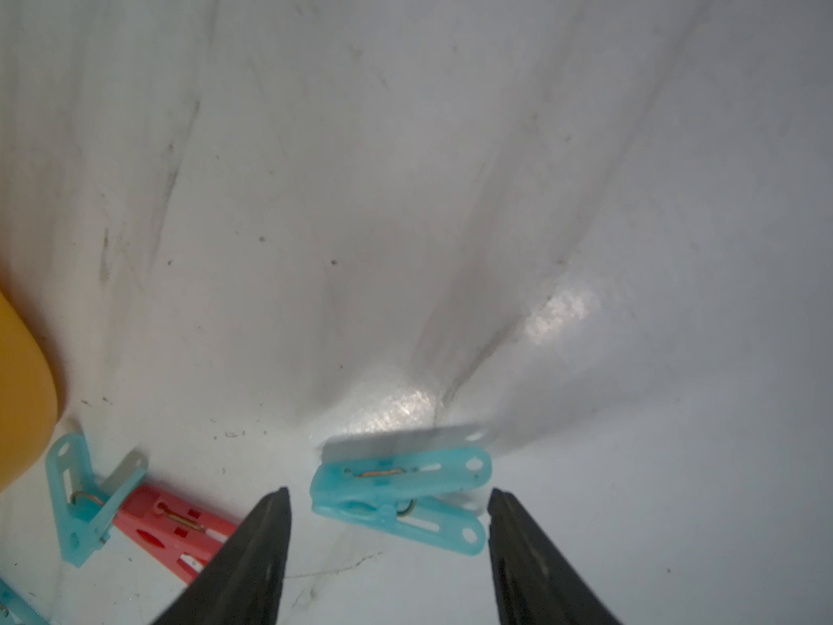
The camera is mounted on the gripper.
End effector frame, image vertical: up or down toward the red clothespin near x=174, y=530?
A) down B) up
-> A)
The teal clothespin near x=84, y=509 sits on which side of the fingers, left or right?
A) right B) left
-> B)
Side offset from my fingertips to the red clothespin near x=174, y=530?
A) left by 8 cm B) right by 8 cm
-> A)
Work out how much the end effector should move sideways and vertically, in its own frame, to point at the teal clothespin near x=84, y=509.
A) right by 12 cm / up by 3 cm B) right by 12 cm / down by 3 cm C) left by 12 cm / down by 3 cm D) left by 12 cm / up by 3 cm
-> C)
